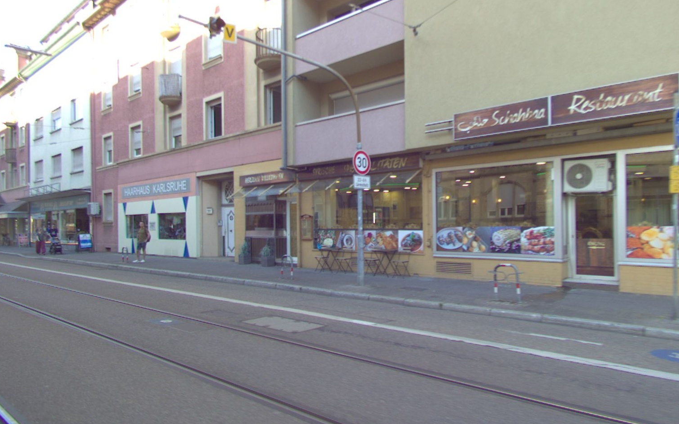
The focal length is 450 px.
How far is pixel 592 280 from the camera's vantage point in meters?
9.82

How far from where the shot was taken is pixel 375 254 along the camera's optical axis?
1304cm

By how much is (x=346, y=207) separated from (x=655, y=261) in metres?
11.6

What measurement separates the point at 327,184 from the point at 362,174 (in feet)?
4.80

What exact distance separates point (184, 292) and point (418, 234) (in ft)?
20.2

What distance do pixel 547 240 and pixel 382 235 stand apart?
4510 mm

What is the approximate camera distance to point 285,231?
54.2ft

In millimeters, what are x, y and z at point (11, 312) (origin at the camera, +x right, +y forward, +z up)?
(-5976, 8117, -1777)

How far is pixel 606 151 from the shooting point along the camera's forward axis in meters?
9.22

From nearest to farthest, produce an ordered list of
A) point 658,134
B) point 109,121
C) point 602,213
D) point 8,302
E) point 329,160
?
point 658,134 < point 8,302 < point 329,160 < point 602,213 < point 109,121

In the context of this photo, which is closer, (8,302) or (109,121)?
(8,302)

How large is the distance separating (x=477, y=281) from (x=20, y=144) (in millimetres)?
40864

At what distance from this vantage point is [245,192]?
1696 cm

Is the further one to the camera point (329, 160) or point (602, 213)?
point (602, 213)

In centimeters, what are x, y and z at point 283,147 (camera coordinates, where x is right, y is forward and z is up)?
(-183, 1464, 204)

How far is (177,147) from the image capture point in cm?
2039

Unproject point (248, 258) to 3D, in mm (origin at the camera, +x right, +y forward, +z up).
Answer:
(-3447, 16832, -1709)

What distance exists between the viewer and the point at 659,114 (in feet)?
27.1

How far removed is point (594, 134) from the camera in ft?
30.1

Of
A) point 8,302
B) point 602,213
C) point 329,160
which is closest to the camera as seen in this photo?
point 8,302

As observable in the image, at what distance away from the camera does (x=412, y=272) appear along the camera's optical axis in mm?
12208

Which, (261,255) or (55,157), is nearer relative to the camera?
(261,255)

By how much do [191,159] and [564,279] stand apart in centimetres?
1569
